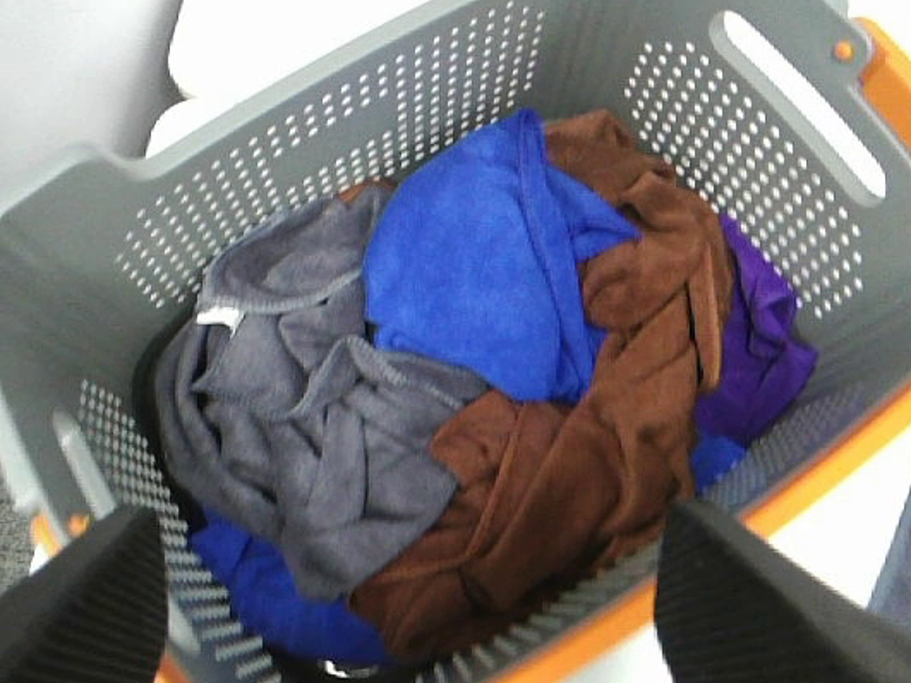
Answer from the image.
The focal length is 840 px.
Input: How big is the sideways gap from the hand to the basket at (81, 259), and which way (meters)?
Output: left 0.143 m
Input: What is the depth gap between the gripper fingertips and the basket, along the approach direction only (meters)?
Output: 0.271 m
